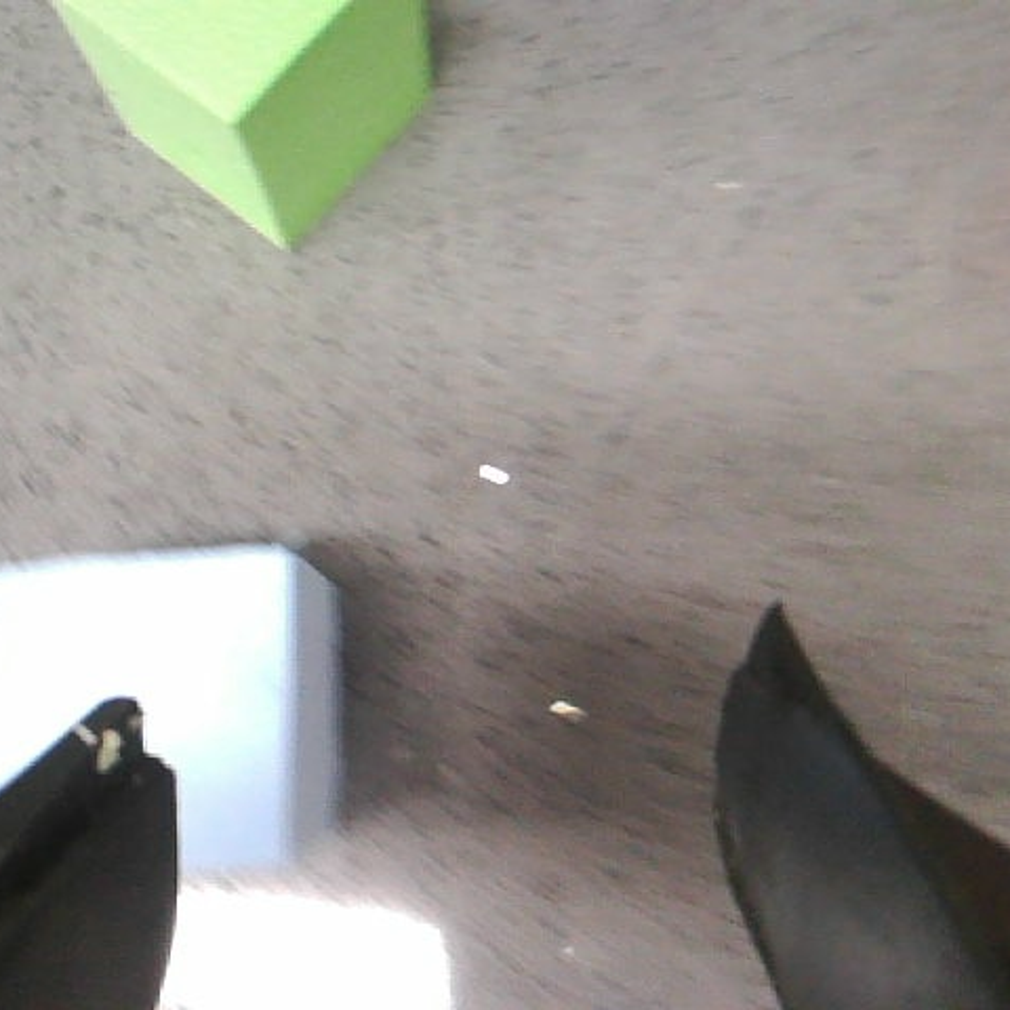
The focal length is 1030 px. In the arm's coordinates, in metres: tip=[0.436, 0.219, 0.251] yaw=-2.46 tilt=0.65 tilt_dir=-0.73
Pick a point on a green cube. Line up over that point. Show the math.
Green cube: at (270, 99)
Going straight down, the gripper lands at: (513, 773)
Error right in the picture ≈ -0.042 m
Error up in the picture ≈ 0.141 m
Picture right, in the arm's axes = (cos(yaw), sin(yaw)) = (cos(-2.46), sin(-2.46)) = (-0.777, -0.630)
Picture up, in the arm's axes = (-sin(yaw), cos(yaw)) = (0.630, -0.777)
Move = error right · picture right + error up · picture up = -0.042 · (-0.777, -0.630) + 0.141 · (0.630, -0.777) = (0.121, -0.083) m
New position = tip + move = (0.436, 0.219) + (0.121, -0.083) = (0.557, 0.136) m
Distance to move = √(0.121² + (-0.083)²) = 0.147 m
Already lined up (within 0.02 m)? 0.147 ≥ 0.02, so no
